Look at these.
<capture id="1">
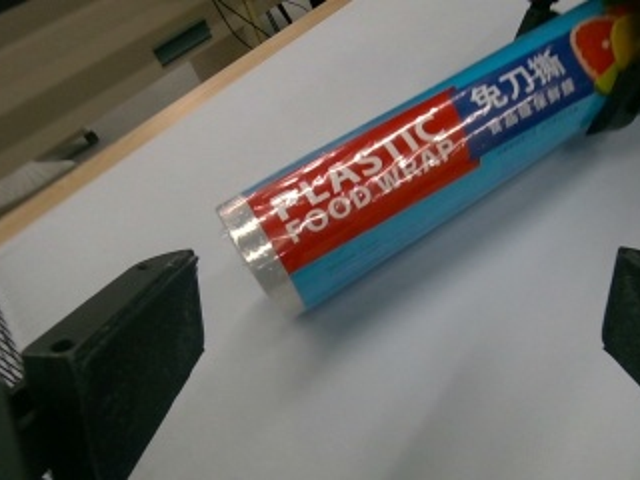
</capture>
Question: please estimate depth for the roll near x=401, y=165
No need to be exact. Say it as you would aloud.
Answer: one hundred eighty-eight millimetres

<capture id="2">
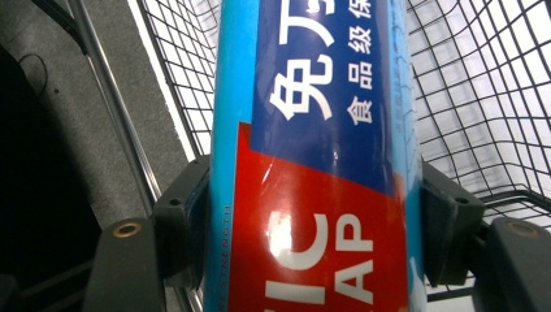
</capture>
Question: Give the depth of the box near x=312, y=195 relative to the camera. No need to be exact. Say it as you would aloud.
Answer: sixty millimetres

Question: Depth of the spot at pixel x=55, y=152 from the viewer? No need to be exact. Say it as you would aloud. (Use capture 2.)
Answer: one thousand eighty-nine millimetres

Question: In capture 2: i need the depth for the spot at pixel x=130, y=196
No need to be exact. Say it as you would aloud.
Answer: one thousand seventy-one millimetres

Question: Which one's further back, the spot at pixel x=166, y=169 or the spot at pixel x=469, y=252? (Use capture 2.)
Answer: the spot at pixel x=166, y=169

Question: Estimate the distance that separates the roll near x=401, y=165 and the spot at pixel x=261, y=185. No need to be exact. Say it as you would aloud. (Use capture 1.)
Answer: sixty-two millimetres

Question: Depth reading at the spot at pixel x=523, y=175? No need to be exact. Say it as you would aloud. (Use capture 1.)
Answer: two hundred thirty-eight millimetres

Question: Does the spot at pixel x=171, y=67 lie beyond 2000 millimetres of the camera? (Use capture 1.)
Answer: no

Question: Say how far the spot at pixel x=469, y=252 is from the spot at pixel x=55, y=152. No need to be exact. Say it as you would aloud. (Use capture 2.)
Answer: one thousand three hundred sixty-four millimetres

